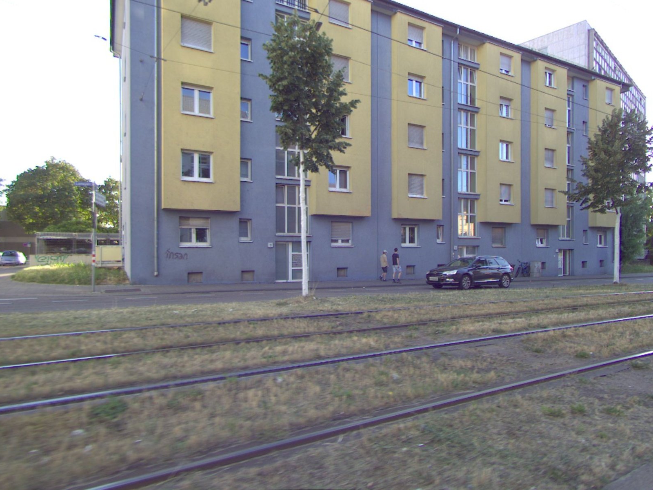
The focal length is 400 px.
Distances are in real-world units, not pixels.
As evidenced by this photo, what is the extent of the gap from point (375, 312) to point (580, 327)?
3.54 m

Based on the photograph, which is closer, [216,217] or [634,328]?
[634,328]

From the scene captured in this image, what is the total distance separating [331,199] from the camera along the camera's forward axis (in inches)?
818

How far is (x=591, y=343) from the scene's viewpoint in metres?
5.84

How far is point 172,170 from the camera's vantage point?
17.0 m

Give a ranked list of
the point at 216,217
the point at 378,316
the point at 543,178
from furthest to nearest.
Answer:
the point at 543,178
the point at 216,217
the point at 378,316

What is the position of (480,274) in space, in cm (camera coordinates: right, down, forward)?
(703, 128, 1848)

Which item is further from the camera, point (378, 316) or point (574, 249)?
point (574, 249)

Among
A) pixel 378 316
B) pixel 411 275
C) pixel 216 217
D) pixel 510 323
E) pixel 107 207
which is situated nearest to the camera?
pixel 510 323

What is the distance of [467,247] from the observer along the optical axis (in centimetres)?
2686

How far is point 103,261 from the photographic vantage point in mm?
22443

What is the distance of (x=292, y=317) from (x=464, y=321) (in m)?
3.17

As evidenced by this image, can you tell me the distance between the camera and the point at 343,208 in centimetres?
2112

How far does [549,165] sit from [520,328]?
89.2 feet

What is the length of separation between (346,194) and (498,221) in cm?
1270

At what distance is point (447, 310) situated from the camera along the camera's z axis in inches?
335

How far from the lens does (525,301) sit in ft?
34.3

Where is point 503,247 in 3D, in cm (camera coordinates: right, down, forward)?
(1224, 17, 2819)

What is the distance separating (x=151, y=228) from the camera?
56.3 feet

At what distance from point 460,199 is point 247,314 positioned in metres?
22.0

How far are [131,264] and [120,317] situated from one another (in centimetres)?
1074

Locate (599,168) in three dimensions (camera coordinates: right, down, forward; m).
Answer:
(12.37, -3.32, 18.52)
